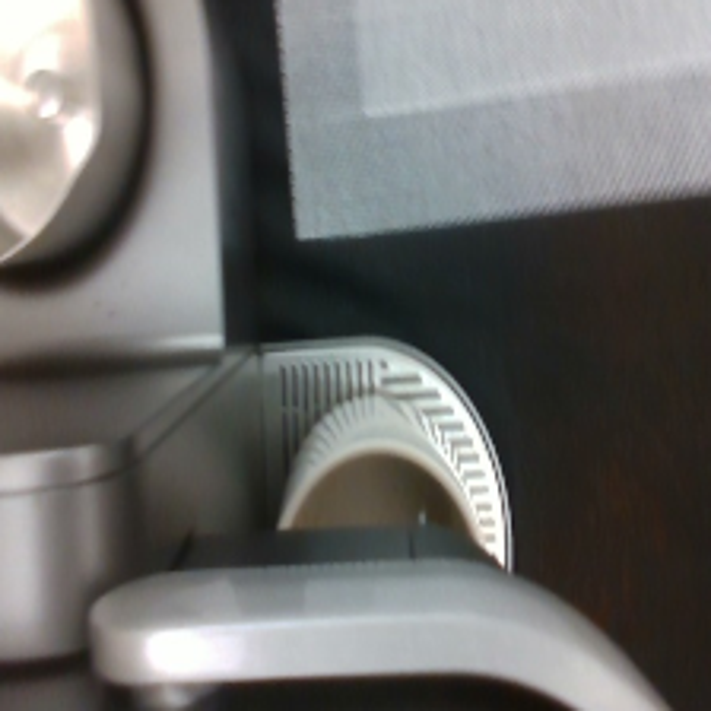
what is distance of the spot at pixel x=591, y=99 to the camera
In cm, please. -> The camera is 42.4 cm from the spot at pixel x=591, y=99.
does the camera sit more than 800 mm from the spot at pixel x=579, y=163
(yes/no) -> no
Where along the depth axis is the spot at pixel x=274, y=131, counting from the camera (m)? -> 0.417 m, roughly.
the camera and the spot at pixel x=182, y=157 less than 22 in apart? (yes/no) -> yes
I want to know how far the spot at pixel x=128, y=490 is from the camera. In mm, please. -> Estimated at 168 mm.
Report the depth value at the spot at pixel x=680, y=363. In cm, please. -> The camera is 43.1 cm from the spot at pixel x=680, y=363.
